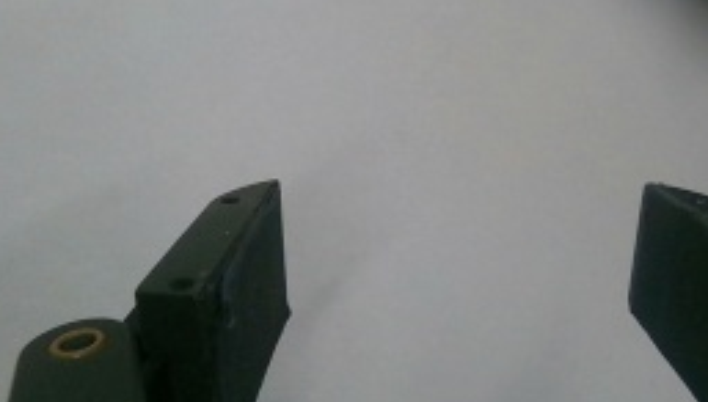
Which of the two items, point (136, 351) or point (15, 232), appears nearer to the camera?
point (136, 351)

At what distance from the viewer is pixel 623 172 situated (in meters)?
0.235

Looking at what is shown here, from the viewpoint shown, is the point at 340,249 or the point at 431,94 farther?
the point at 431,94

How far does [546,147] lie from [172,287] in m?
0.182

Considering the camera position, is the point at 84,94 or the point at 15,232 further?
the point at 84,94

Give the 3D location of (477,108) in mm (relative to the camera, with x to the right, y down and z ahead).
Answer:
(46, -34, 221)

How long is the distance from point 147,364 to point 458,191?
5.56 inches

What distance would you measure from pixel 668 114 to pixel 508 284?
140 mm

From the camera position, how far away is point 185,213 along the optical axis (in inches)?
6.34

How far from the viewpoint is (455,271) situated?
0.183 m

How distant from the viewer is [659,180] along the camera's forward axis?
0.794ft

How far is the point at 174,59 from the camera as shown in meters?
0.183

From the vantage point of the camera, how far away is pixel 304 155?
18.3cm

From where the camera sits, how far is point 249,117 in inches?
7.19

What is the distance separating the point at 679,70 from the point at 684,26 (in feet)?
0.132

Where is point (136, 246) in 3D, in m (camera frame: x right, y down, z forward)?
(-0.054, 0.011, 0.153)

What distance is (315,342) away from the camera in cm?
15.7

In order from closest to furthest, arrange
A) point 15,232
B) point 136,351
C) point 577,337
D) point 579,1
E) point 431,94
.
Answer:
1. point 136,351
2. point 15,232
3. point 577,337
4. point 431,94
5. point 579,1

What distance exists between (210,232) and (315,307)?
7.8 centimetres

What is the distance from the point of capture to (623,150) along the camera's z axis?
24.2 centimetres

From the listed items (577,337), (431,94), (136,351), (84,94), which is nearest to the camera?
(136,351)

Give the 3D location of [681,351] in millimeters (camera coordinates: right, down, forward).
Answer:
(51, 24, 89)

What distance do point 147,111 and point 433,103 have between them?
0.096 metres
